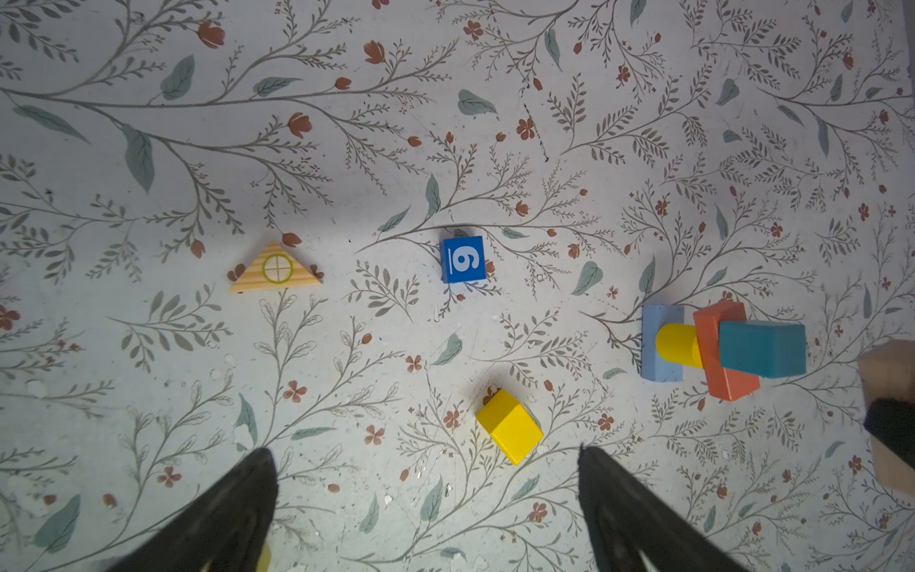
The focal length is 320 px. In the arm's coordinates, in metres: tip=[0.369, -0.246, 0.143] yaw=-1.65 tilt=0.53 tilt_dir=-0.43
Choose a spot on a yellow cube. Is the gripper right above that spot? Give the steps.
Yellow cube: pixel (503, 418)
Spot straight below the gripper: (389, 364)
Offset right in the picture ~ 0.076 m
Offset up in the picture ~ -0.033 m
Picture right, in the arm's axes = (cos(yaw), sin(yaw)) = (cos(-1.65), sin(-1.65)) = (-0.079, -0.997)
Picture up, in the arm's axes = (-sin(yaw), cos(yaw)) = (0.997, -0.079)
Move = offset right * picture right + offset up * picture up = 0.076 * (-0.079, -0.997) + (-0.033) * (0.997, -0.079) = (-0.039, -0.073) m
Target = tip + move = (0.369, -0.246) + (-0.039, -0.073) = (0.330, -0.319) m
Length of the move = sqrt((-0.039)**2 + (-0.073)**2) = 0.083 m
Lined up (within 0.02 m)? 0.083 >= 0.02, so no
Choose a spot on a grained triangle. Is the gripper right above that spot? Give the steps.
Grained triangle: pixel (274, 270)
Spot straight below the gripper: (389, 364)
Offset right in the picture ~ -0.073 m
Offset up in the picture ~ 0.061 m
Picture right, in the arm's axes = (cos(yaw), sin(yaw)) = (cos(-1.65), sin(-1.65)) = (-0.079, -0.997)
Picture up, in the arm's axes = (-sin(yaw), cos(yaw)) = (0.997, -0.079)
Move = offset right * picture right + offset up * picture up = -0.073 * (-0.079, -0.997) + 0.061 * (0.997, -0.079) = (0.067, 0.068) m
Target = tip + move = (0.369, -0.246) + (0.067, 0.068) = (0.436, -0.178) m
Length of the move = sqrt(0.067**2 + 0.068**2) = 0.095 m
Lined up (within 0.02 m)? 0.095 >= 0.02, so no
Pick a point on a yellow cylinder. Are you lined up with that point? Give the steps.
Yellow cylinder: pixel (678, 340)
Spot straight below the gripper: (389, 364)
Offset right in the picture ~ 0.223 m
Offset up in the picture ~ 0.013 m
Picture right, in the arm's axes = (cos(yaw), sin(yaw)) = (cos(-1.65), sin(-1.65)) = (-0.079, -0.997)
Picture up, in the arm's axes = (-sin(yaw), cos(yaw)) = (0.997, -0.079)
Move = offset right * picture right + offset up * picture up = 0.223 * (-0.079, -0.997) + 0.013 * (0.997, -0.079) = (-0.005, -0.223) m
Target = tip + move = (0.369, -0.246) + (-0.005, -0.223) = (0.364, -0.469) m
Length of the move = sqrt((-0.005)**2 + (-0.223)**2) = 0.223 m
Lined up (within 0.02 m)? 0.223 >= 0.02, so no
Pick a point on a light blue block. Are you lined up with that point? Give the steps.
Light blue block: pixel (764, 348)
Spot straight below the gripper: (389, 364)
Offset right in the picture ~ 0.220 m
Offset up in the picture ~ 0.015 m
Picture right, in the arm's axes = (cos(yaw), sin(yaw)) = (cos(-1.65), sin(-1.65)) = (-0.079, -0.997)
Picture up, in the arm's axes = (-sin(yaw), cos(yaw)) = (0.997, -0.079)
Move = offset right * picture right + offset up * picture up = 0.220 * (-0.079, -0.997) + 0.015 * (0.997, -0.079) = (-0.002, -0.221) m
Target = tip + move = (0.369, -0.246) + (-0.002, -0.221) = (0.367, -0.467) m
Length of the move = sqrt((-0.002)**2 + (-0.221)**2) = 0.221 m
Lined up (within 0.02 m)? 0.221 >= 0.02, so no
